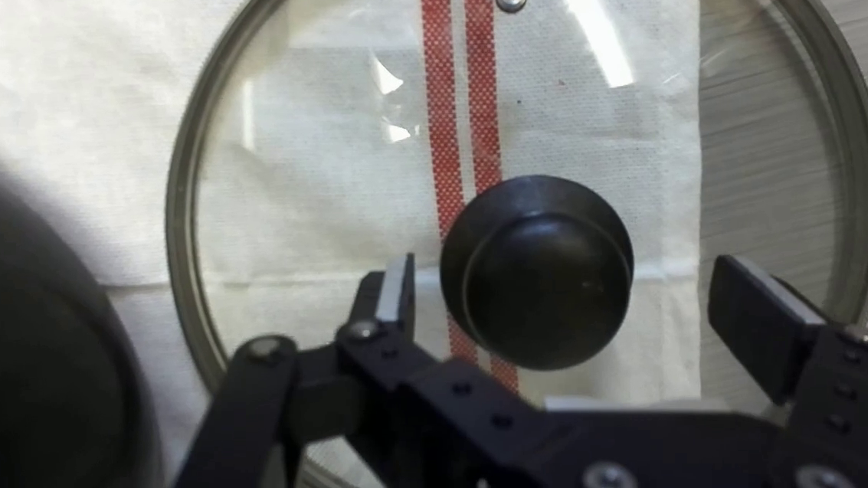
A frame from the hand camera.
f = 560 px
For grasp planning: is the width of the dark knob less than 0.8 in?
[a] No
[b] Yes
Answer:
a
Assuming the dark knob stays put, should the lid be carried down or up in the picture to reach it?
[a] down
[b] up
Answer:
a
